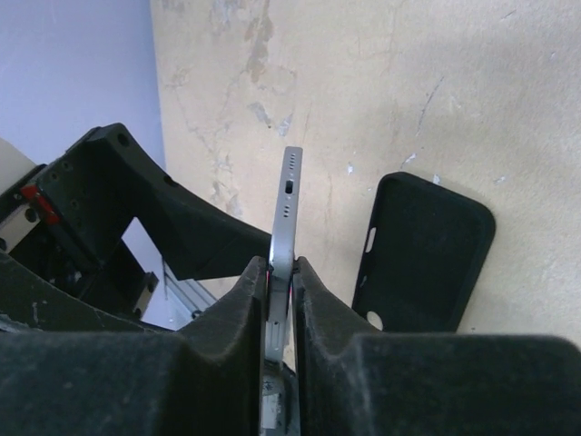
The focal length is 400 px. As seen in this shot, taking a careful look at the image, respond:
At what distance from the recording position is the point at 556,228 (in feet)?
0.600

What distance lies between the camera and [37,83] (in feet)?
1.713

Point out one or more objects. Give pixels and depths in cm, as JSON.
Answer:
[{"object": "case", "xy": [423, 263], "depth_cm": 24.4}]

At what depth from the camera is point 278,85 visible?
338mm

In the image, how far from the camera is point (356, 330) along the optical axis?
0.267 feet

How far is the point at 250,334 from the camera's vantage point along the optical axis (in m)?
0.081

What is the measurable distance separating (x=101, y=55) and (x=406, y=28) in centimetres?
48.5

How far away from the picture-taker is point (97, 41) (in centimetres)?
54.9

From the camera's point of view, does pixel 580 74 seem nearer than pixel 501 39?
Yes

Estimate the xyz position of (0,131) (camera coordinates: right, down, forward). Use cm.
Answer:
(-38.6, -11.5, 51.4)

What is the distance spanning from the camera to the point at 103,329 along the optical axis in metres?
0.138

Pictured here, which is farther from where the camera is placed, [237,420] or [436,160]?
[436,160]

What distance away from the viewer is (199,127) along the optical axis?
487 millimetres

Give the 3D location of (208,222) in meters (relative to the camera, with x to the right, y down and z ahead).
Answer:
(-0.044, 0.003, 0.210)

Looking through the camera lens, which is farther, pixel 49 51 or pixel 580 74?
pixel 49 51

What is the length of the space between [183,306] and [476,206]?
57.1 cm

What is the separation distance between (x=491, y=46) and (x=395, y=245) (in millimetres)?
125

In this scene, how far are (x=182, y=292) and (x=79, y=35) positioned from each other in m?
0.412
